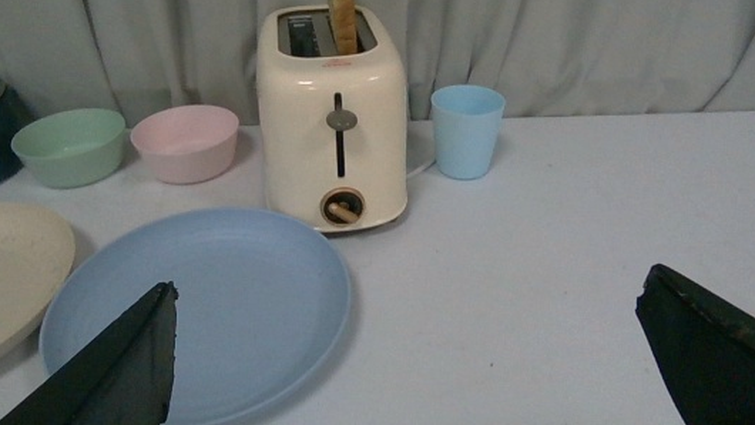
Q1. Please report the left/right offset of the toaster at (332, 130) from the gripper. In mm, please.
A1. 15 mm to the left.

Q2. What is the lateral distance, with direction, from the gripper tips to the blue plate at (198, 308)?
A: 122 mm to the right
B: 122 mm to the left
A2. B

Q3. Vertically, in the tool's frame, how far is it from the tool tip's line to the blue plate at (198, 308)?
A: 262 mm up
B: 262 mm down
A3. B

Q4. In gripper-forward terms, how far away is the blue plate at (198, 308) from the tips?
A: 257 mm
B: 101 mm
C: 63 mm
D: 161 mm
A4. A

Q5. Along the tool's pointing axis, how far past the tip is the toaster at (332, 130)?
A: 340 mm
B: 187 mm
A5. A

